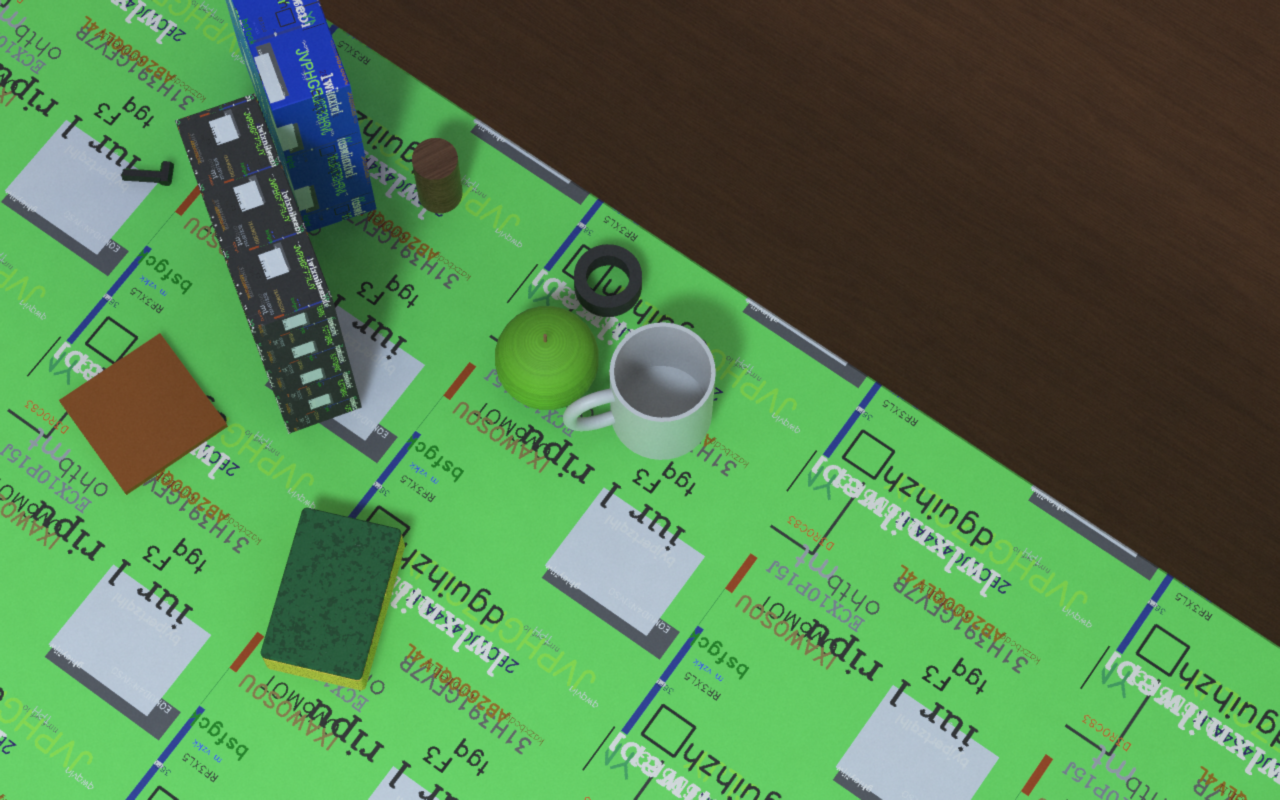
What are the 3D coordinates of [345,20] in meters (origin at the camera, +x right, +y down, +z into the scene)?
(-0.326, -0.421, 3.040)

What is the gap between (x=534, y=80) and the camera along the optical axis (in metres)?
3.016

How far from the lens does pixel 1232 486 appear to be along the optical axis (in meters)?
2.861

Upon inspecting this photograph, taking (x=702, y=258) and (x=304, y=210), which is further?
(x=702, y=258)

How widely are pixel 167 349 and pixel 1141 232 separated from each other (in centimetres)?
131.5

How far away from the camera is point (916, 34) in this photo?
3037mm

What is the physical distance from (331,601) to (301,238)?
264 mm

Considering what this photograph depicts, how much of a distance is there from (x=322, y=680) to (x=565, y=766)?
18.0cm

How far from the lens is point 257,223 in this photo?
1.809 meters

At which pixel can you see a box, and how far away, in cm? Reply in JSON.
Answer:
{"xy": [306, 106], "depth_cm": 185.1}

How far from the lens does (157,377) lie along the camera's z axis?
1.989 m

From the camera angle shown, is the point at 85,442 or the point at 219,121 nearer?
the point at 219,121

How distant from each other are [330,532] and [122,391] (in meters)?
0.198

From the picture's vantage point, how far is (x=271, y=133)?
202.8 cm

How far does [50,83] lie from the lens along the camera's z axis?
2.075 m

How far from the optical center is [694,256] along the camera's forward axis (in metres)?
2.946

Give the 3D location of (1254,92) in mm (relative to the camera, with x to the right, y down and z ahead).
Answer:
(676, -338, 3015)

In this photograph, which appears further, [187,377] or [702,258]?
[702,258]
